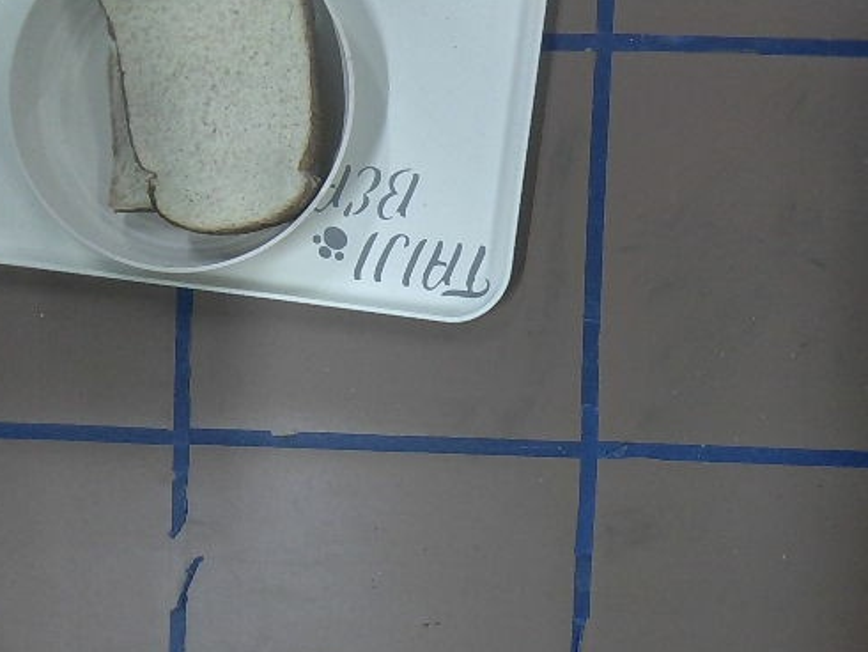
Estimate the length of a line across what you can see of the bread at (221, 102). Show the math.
Actual size ≈ 10.6 cm
Edges: (126, 109), (317, 96)
Size in the image = √((317 − 126)² + (109 − 96)²) = 191 px
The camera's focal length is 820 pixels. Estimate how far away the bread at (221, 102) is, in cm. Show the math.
Distance from the camera = focal length × actual size / size in the image = 820 × 10.6 / 191 = 45.5 cm
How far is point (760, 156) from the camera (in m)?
0.481
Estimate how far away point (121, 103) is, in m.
0.466
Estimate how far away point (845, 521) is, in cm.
48.7
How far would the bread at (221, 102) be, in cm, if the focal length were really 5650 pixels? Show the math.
Distance from the camera = focal length × actual size / size in the image = 5650 × 10.6 / 191 = 313.6 cm
